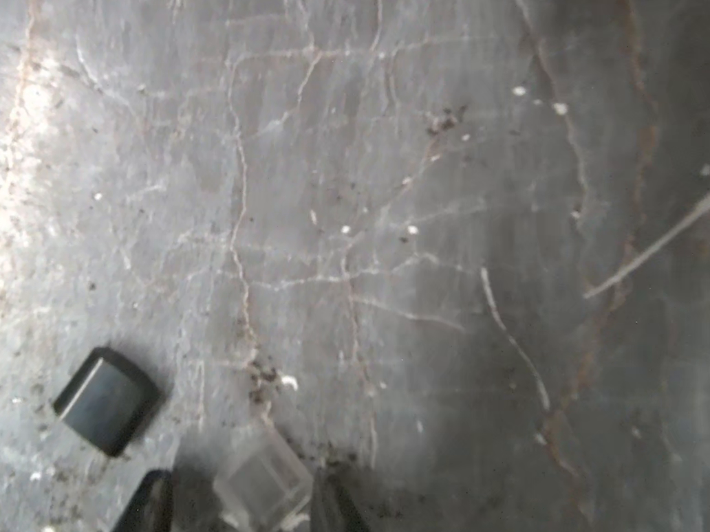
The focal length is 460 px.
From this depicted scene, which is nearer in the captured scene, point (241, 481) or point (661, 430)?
point (241, 481)

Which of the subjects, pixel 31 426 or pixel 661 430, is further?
pixel 661 430

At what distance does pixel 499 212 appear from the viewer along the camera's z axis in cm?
11.1

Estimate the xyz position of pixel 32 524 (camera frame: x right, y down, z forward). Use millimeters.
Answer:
(-70, 53, 91)

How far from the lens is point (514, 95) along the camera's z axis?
11.0 centimetres

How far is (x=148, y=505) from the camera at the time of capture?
0.267 feet

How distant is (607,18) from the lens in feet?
0.373

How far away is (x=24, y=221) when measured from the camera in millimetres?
86

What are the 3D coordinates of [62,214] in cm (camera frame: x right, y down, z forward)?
(-6.3, -1.0, 8.8)

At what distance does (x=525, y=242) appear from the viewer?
11.3cm

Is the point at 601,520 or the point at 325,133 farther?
the point at 601,520

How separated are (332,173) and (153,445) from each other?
0.222 ft

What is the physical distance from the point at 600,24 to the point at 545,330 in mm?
64

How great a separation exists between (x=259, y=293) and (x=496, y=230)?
0.054 m

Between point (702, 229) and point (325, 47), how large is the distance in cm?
9.2

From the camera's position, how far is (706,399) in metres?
0.125

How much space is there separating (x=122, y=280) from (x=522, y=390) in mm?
91

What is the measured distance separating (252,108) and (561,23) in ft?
0.231

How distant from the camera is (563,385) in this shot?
0.385 ft

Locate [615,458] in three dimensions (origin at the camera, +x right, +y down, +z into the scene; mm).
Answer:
(54, 39, 121)

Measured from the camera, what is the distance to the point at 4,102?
83mm
